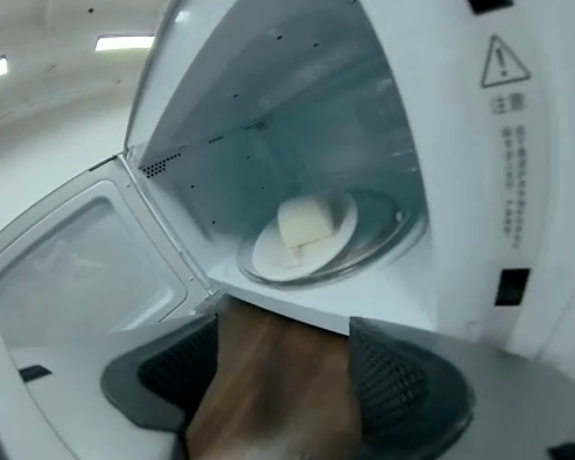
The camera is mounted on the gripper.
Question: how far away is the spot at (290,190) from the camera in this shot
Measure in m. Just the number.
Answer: 0.426

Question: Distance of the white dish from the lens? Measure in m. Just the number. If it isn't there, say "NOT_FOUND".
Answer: 0.201

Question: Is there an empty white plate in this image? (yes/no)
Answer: no

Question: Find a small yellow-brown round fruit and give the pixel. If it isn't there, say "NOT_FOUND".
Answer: NOT_FOUND

